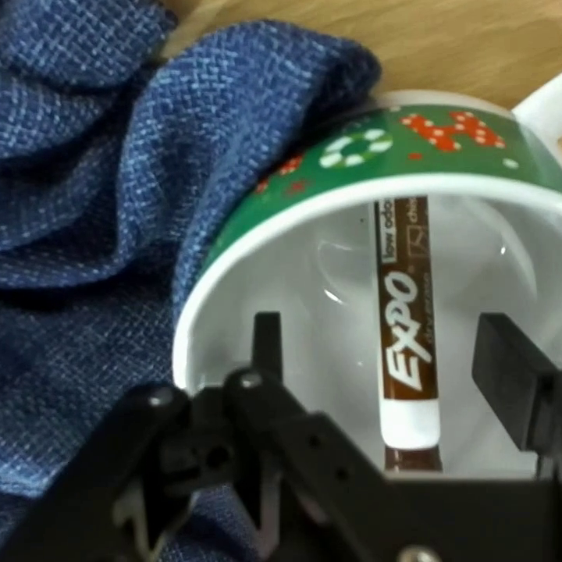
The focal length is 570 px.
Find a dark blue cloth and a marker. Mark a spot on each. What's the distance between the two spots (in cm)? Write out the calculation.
Dark blue cloth: pixel (2, 233), depth ≈ 17.1 cm
Marker: pixel (408, 313), depth ≈ 16.1 cm
Gap across the image ≈ 12.1 cm
Depth gap = 17.1 − 16.1 = 1.0 cm
Distance = √(gap across the image² + depth gap²) = √(12.1² + 1.0²) = 12.1 cm
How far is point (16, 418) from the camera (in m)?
0.193
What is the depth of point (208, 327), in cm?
14.5
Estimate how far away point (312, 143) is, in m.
0.134
